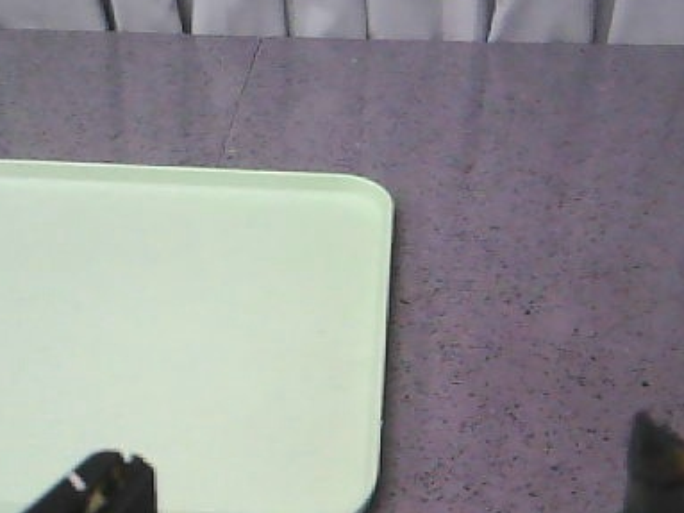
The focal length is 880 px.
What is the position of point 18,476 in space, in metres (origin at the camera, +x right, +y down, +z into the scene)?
(-0.132, 0.090, 0.366)

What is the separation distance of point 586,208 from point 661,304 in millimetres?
94

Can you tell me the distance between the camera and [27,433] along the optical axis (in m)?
0.385

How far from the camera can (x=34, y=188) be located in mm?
543

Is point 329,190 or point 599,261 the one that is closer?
point 599,261

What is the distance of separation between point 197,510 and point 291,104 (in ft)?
1.188

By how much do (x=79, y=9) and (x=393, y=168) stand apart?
1.134 ft

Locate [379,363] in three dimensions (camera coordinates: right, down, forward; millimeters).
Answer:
(17, 50, 408)

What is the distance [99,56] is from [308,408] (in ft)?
1.411

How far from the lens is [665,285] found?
0.469 meters

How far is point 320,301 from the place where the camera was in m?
0.456

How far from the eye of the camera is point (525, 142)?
598 mm

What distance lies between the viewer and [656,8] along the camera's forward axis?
711 millimetres

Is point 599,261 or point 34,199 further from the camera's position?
point 34,199

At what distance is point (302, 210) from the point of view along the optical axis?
20.74 inches

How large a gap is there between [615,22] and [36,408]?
1.808 ft

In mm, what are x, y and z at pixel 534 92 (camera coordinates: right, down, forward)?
(145, -123, 659)

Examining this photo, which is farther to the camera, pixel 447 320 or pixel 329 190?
pixel 329 190

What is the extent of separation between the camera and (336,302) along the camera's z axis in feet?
1.493

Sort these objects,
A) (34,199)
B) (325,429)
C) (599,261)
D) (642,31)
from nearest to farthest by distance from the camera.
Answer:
(325,429) < (599,261) < (34,199) < (642,31)

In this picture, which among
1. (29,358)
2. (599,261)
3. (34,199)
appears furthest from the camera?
(34,199)

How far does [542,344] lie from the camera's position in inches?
16.99

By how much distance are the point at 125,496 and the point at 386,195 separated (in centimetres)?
42.1
